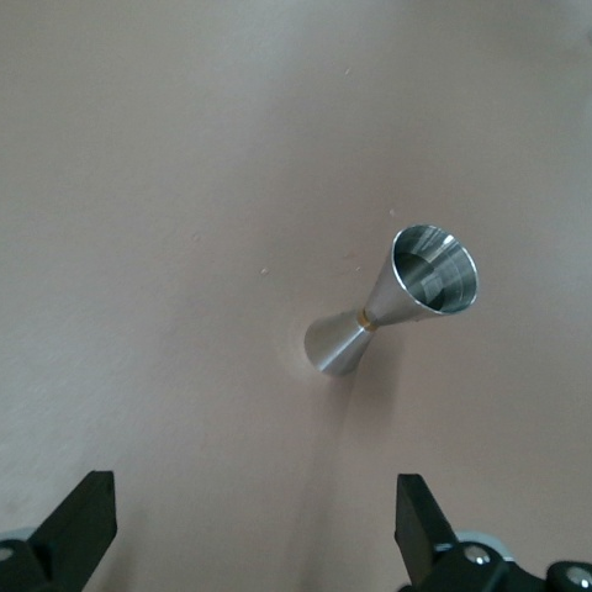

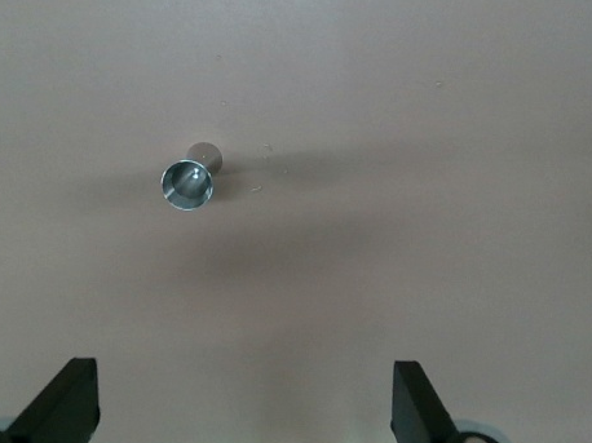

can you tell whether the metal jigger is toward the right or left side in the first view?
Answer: Right
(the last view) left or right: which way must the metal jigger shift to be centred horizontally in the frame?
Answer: Right
